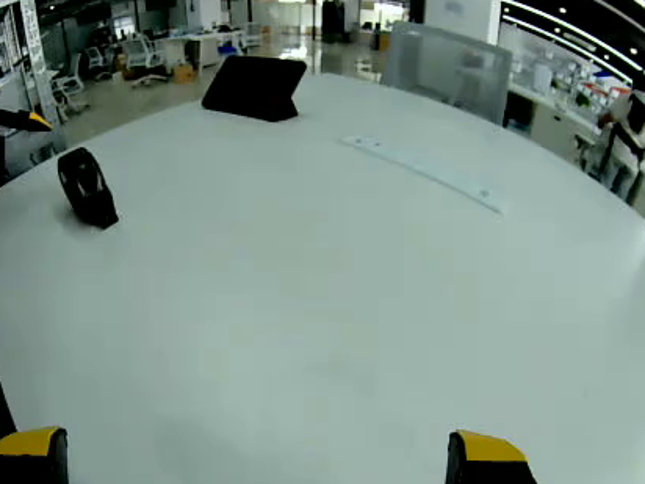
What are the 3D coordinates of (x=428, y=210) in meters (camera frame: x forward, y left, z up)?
(0.410, -0.136, 0.041)

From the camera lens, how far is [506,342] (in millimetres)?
265

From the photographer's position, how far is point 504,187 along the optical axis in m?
0.51

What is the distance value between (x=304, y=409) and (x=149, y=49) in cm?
518.9

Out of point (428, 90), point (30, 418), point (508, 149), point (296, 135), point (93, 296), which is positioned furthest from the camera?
point (428, 90)

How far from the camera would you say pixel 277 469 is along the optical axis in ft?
0.55

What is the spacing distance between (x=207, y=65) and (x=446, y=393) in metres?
4.93

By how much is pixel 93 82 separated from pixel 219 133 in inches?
210.25

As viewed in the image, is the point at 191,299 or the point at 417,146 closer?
the point at 191,299

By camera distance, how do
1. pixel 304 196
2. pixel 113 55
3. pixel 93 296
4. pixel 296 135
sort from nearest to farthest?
pixel 93 296, pixel 304 196, pixel 296 135, pixel 113 55

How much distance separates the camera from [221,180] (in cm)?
42.1

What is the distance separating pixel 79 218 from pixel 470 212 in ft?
1.70

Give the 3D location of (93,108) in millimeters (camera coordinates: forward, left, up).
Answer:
(3063, 2639, 1704)

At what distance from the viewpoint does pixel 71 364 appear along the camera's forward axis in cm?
19.6

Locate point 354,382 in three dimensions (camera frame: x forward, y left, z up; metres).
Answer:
(0.224, -0.026, -0.100)

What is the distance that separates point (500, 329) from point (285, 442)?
0.718 ft

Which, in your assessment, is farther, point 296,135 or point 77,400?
point 296,135

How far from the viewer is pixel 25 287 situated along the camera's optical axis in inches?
9.71

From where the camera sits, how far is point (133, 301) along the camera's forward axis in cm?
25.6

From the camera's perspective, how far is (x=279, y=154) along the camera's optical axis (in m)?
0.49

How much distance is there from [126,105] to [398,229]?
3.80m

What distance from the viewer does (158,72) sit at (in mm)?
3863
